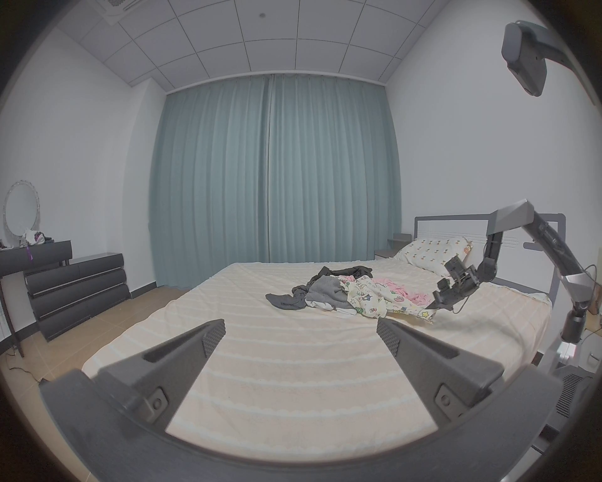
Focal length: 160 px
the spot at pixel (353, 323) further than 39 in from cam no
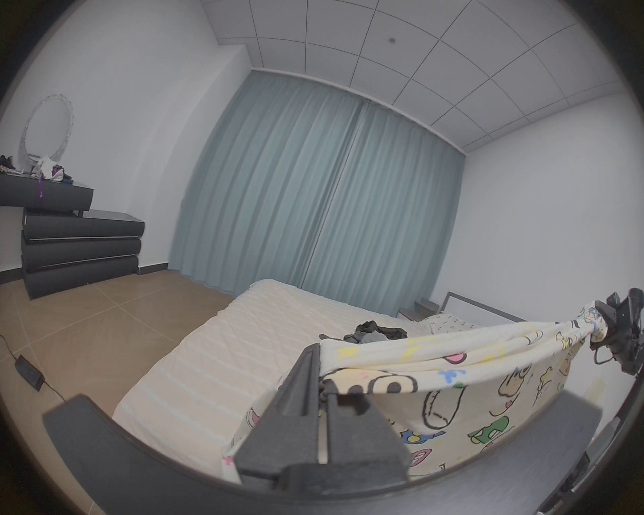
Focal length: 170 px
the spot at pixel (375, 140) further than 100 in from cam no
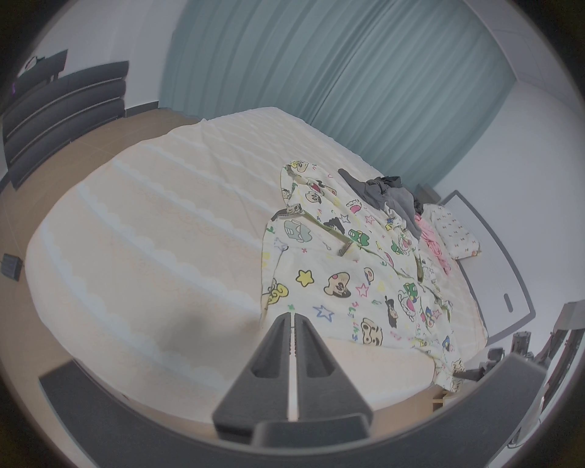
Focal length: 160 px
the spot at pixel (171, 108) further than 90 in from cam no
